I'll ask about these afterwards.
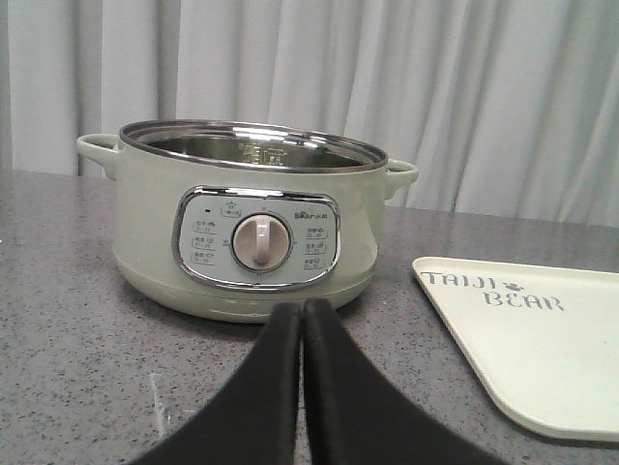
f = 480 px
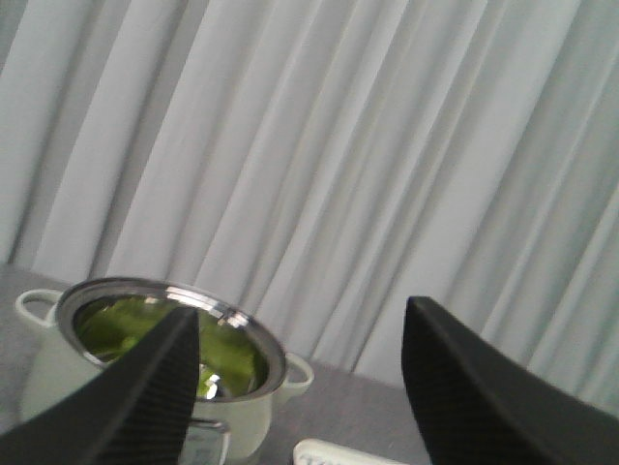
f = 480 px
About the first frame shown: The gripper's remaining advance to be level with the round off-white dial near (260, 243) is 18.7 cm.
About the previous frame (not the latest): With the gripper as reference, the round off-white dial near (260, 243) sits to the left.
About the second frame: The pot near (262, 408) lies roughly 35.9 cm from the fingertips.
